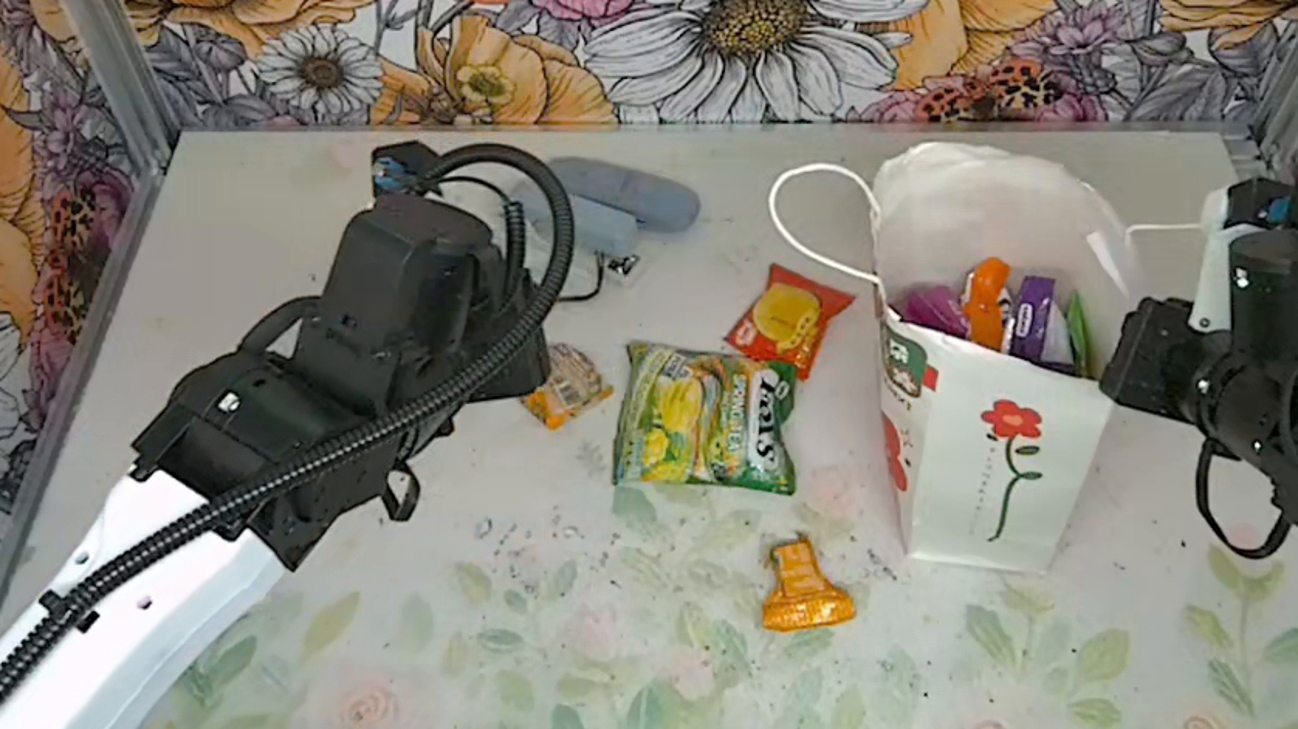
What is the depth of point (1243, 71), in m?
1.236
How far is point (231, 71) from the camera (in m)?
1.204
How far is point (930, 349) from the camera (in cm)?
76.6
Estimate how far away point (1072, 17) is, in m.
1.180
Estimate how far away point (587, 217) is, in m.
1.098
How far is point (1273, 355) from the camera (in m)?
0.574
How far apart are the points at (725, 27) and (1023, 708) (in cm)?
66.9
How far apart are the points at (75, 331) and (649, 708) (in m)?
0.652
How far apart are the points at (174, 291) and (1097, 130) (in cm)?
95.5
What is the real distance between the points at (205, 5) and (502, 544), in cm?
60.0
